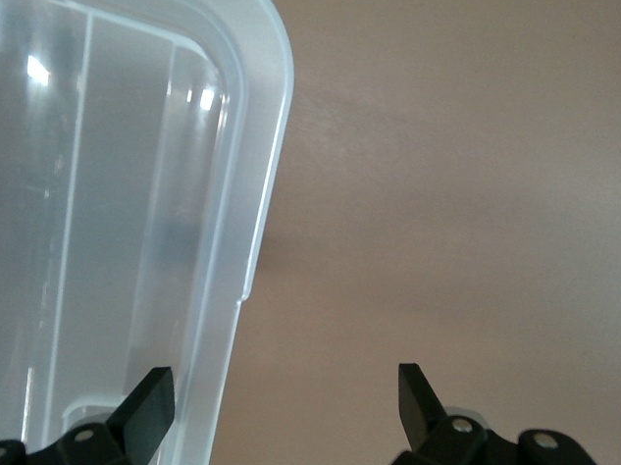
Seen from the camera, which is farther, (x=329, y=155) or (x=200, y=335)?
(x=329, y=155)

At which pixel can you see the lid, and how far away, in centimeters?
[241, 251], 17.9 centimeters

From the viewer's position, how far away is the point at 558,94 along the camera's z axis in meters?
0.33

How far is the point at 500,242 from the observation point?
0.35 m

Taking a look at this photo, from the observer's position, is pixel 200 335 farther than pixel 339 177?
No

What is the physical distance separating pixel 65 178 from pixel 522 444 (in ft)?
0.88

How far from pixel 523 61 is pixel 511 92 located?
2.6 cm

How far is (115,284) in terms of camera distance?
25.6cm

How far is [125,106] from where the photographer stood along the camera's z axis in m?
0.23

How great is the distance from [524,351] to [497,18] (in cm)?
32.3

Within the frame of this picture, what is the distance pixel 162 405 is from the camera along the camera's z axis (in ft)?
0.45

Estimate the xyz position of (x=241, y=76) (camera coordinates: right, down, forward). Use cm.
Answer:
(-3.8, -8.7, 21.1)

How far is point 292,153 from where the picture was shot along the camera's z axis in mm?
296

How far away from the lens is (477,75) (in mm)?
307

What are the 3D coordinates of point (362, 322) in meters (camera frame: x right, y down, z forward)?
(0.048, 0.083, 0.350)

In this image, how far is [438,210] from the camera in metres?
0.33

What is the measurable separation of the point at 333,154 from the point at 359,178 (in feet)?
0.10

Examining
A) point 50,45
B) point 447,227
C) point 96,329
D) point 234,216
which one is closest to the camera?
point 234,216
